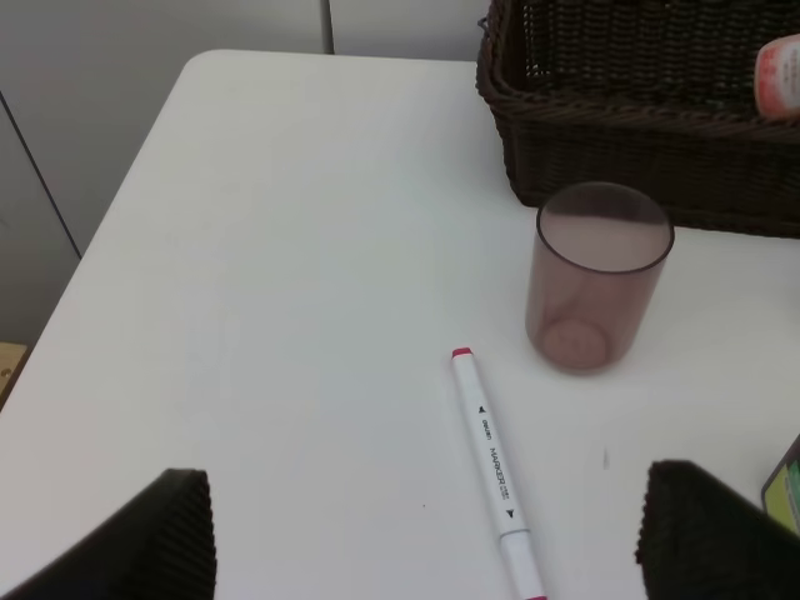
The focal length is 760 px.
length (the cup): 4.0 inches
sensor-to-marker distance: 14.1 inches
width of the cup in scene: 2.4 inches
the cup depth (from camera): 13.5 inches
